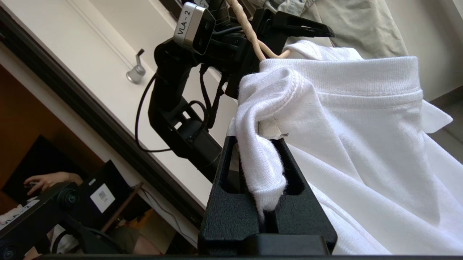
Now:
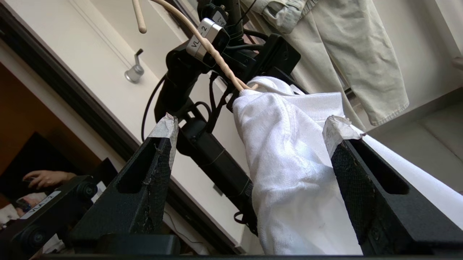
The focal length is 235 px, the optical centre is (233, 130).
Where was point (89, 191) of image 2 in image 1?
[71, 199]
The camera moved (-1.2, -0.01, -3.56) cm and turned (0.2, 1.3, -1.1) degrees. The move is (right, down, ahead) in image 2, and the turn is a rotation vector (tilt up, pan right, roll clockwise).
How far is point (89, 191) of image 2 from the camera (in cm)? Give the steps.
Same point in image 1: (71, 199)
Lens distortion: small
Without the rotation = (71, 199) rotated by (-0.2, -1.3, 1.1) degrees = (62, 198)
Disparity in x = 62 - 89 = -27 px
Pixels from centre = 62 - 233 = -171 px
Depth = (focal length * move right - pixels from centre * move ahead) / disparity = (235 * (-1.2) - (-171) * (-3.56)) / (-27) = (-282 - 608.76) / (-27) = -890.76 / (-27) = 33.0 cm
